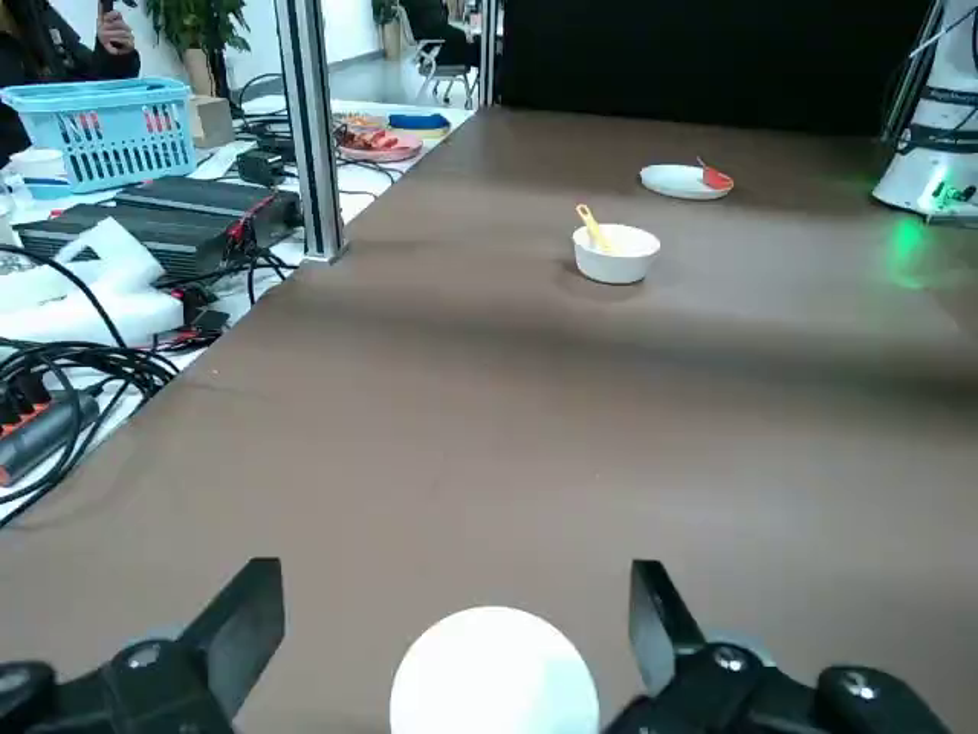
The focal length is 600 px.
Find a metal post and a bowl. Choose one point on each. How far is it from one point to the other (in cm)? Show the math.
Metal post: at (317, 187), depth ~ 78.4 cm
Bowl: at (622, 266), depth ~ 78.6 cm
Gap in the image plane ~ 41.9 cm
Depth gap = 78.6 - 78.4 = 0.2 cm
Total distance = sqrt(gap in the image plane**2 + depth gap**2) = sqrt(41.9**2 + 0.2**2) = 41.9 cm
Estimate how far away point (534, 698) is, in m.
0.166
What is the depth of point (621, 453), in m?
0.522
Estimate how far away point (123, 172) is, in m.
1.063
